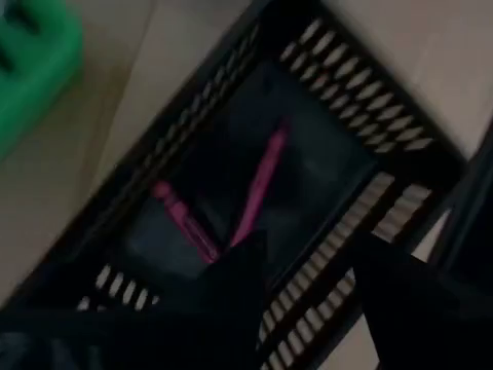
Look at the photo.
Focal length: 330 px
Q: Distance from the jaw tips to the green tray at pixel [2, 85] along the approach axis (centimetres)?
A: Around 5.0cm
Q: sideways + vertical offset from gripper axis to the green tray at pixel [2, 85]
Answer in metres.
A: 0.130m left, then 0.048m up
